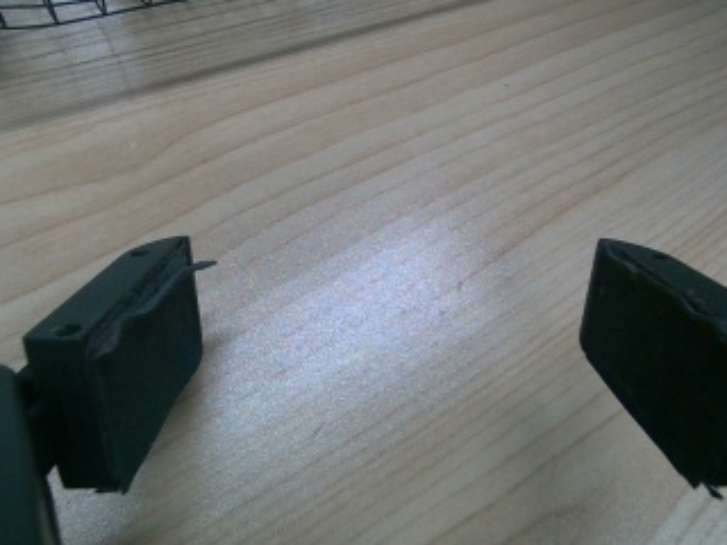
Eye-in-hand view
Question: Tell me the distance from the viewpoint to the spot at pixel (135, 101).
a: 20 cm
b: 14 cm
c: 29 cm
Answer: b

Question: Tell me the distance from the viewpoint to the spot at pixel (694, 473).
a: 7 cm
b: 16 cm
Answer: a

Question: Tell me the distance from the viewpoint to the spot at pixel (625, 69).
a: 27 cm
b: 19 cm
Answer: b

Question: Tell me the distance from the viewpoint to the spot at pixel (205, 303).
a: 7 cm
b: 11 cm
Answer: b

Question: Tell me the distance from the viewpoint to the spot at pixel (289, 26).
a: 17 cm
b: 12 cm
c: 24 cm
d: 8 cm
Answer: a

